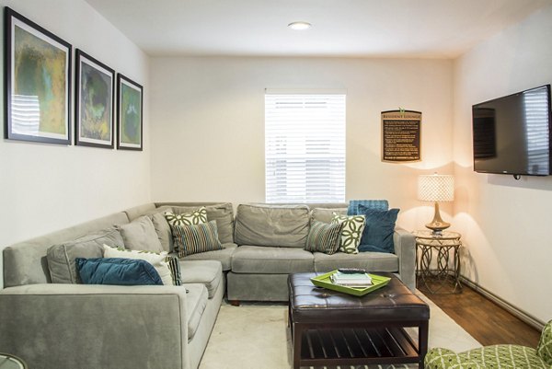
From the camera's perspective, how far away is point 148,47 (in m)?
4.34

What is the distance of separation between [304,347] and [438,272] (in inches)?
93.8

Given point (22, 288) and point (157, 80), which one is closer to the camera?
point (22, 288)

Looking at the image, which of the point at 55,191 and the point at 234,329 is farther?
the point at 234,329

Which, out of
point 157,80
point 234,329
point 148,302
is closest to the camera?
point 148,302

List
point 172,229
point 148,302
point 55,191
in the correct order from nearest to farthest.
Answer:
point 148,302 → point 55,191 → point 172,229

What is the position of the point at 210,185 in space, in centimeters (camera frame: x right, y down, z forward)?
(-74, 1, 479)

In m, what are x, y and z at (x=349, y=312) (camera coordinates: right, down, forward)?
(0.44, 0.77, 2.57)

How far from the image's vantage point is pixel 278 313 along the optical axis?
3.66 m

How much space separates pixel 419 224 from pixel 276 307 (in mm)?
2061

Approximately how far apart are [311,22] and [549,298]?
9.33ft

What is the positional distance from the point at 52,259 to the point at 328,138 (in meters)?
3.21

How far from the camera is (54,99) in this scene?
2.68 meters

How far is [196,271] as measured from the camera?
10.7 ft

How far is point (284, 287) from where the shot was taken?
12.5ft

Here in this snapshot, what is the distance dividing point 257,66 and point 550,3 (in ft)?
9.06

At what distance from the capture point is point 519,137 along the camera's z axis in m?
3.38

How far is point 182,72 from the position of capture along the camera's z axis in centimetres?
475

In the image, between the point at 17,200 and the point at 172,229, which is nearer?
the point at 17,200

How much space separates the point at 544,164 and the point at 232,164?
2976 mm

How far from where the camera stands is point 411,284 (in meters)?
3.81

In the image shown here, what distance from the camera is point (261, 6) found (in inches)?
127

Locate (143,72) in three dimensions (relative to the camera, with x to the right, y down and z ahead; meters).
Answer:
(-1.41, -1.19, 4.51)
